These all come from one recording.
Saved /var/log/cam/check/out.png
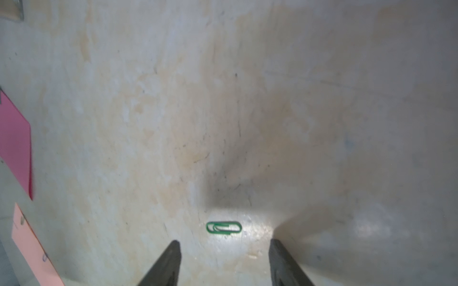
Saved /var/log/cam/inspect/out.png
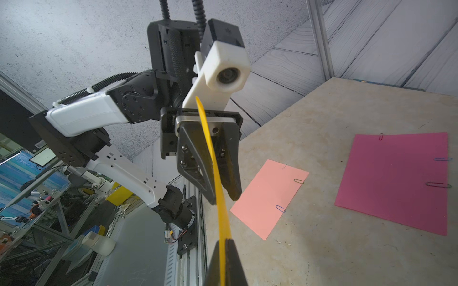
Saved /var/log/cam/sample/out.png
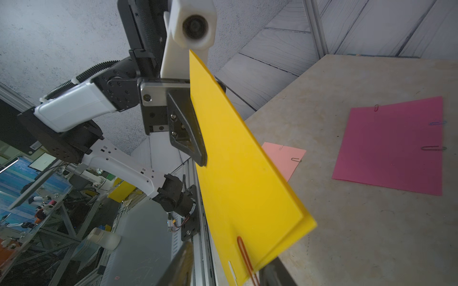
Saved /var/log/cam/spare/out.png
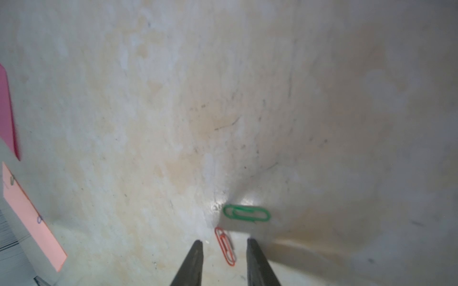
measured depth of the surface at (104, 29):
95 mm
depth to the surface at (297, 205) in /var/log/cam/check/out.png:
83 mm
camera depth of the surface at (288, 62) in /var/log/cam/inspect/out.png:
632 mm
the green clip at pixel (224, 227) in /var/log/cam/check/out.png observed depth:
107 mm
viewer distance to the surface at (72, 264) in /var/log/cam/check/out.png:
248 mm
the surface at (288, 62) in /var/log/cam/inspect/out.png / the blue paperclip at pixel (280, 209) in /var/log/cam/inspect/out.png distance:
527 mm
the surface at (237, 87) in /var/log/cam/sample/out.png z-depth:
658 mm
